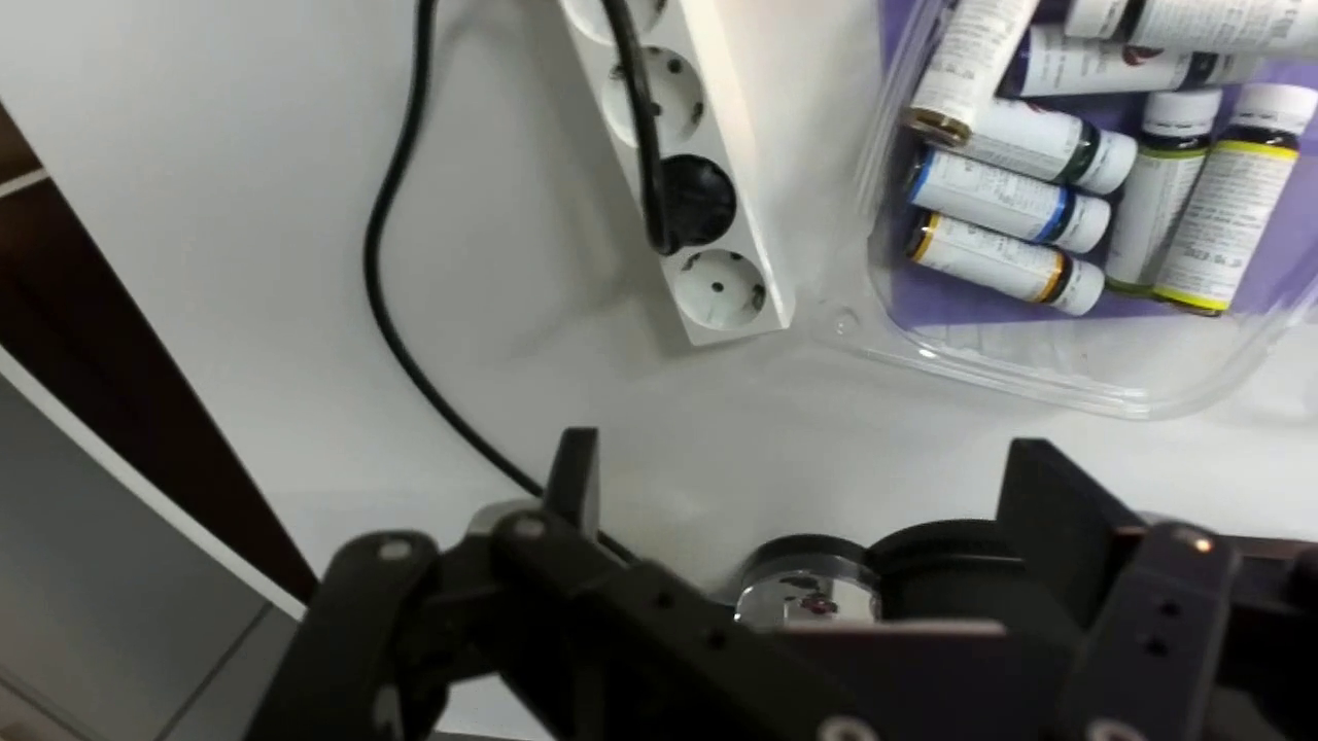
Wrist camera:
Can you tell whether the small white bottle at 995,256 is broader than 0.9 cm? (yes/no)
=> Yes
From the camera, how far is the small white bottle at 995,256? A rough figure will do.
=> 30 cm.
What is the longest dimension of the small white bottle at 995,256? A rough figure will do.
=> I'd guess 8 cm.
